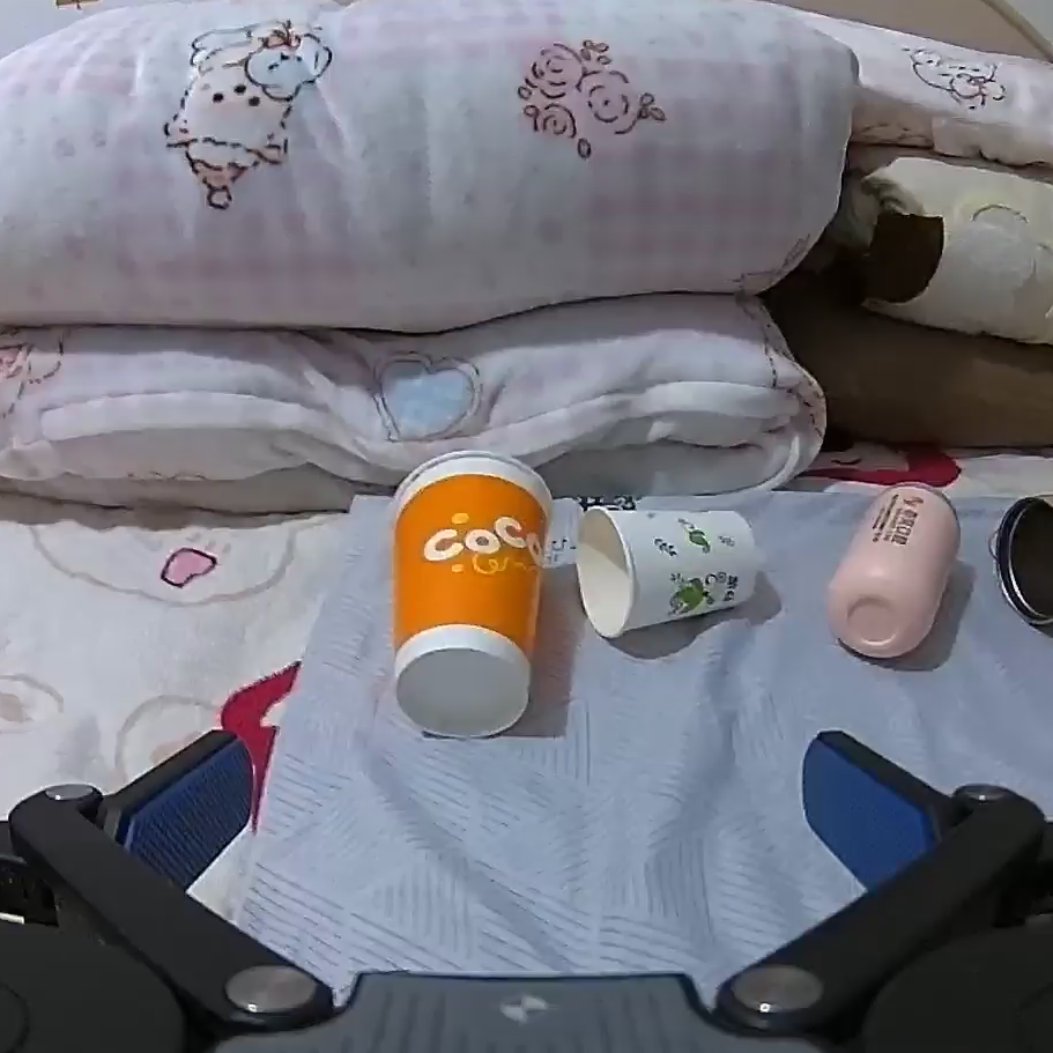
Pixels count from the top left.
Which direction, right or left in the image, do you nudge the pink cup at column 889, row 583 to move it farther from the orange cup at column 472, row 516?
Right.
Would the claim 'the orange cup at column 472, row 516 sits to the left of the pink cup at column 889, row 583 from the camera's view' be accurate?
Yes.
